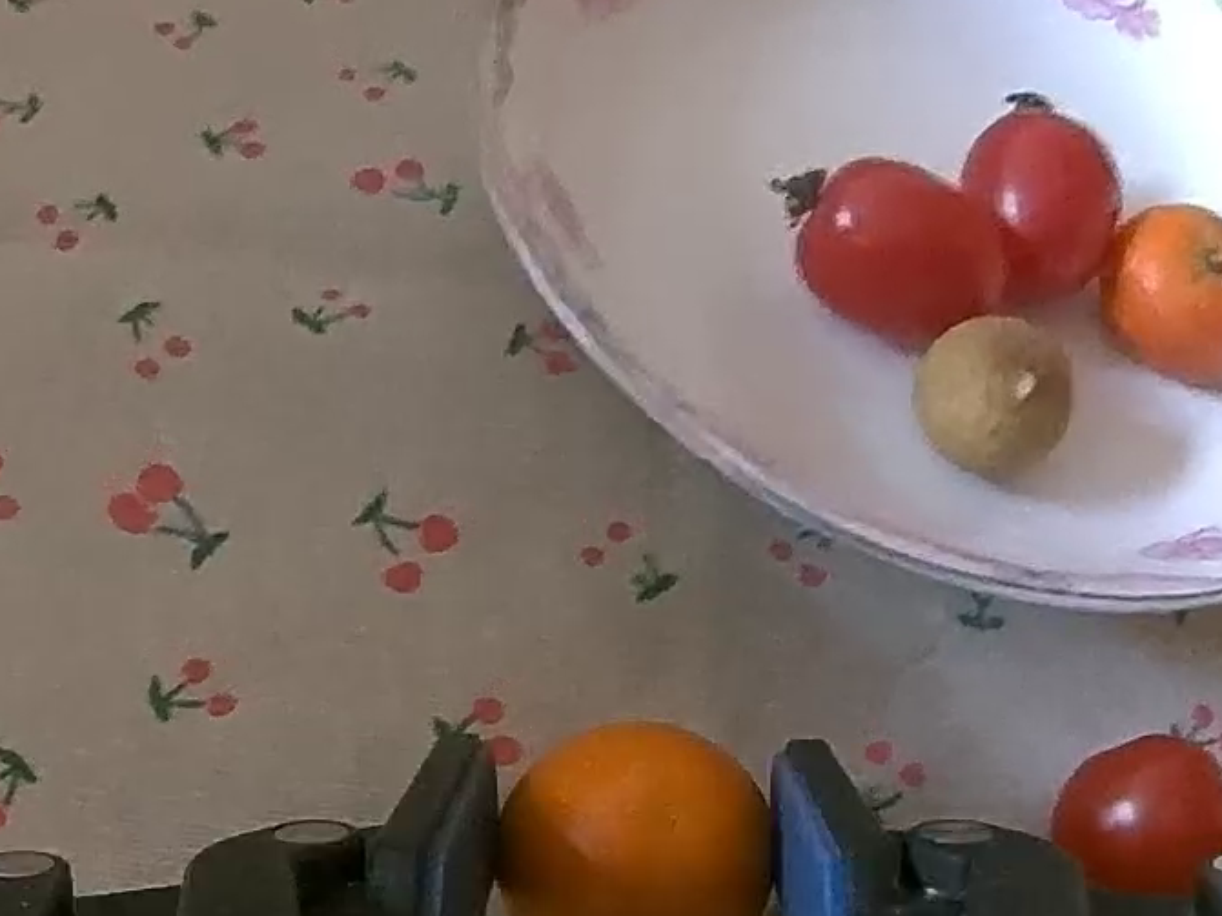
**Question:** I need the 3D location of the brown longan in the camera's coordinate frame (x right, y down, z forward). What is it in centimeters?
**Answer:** 5.4, -0.9, 20.4

